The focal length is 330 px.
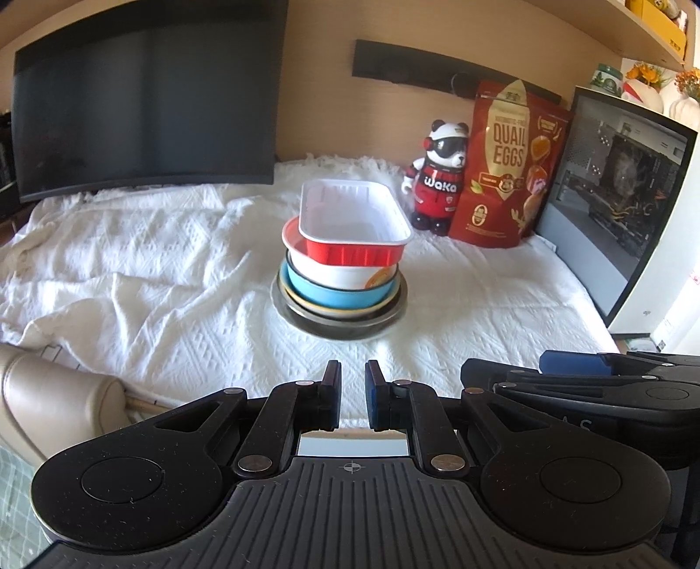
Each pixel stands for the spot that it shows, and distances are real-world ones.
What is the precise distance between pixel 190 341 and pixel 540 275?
667mm

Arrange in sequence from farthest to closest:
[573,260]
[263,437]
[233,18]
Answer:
[573,260], [233,18], [263,437]

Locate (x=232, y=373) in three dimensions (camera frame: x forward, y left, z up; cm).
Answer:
(35.8, 14.0, -10.2)

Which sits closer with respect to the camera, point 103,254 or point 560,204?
point 103,254

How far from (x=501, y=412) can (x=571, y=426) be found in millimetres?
22

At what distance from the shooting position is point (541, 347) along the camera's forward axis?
1.490 feet

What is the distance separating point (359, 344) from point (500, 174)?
0.437 metres

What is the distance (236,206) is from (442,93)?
0.498 meters

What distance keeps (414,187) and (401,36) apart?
337 mm

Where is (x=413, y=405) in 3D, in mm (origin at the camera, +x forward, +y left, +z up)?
(87, -18, -34)

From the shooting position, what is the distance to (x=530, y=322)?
1.638 feet

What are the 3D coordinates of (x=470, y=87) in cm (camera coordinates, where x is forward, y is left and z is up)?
(57.3, -25.6, 43.0)

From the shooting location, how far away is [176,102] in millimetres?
485

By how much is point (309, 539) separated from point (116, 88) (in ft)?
2.479

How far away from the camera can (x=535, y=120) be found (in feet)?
1.754

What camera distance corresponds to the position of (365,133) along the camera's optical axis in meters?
0.672

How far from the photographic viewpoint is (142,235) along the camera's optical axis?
1.605 ft

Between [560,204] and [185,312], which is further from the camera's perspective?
[560,204]

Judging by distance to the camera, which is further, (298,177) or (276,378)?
(298,177)

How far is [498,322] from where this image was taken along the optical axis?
0.492 meters

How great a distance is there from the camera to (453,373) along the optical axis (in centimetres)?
40.4

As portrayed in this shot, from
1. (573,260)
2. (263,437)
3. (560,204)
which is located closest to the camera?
(263,437)

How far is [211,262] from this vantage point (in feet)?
1.560
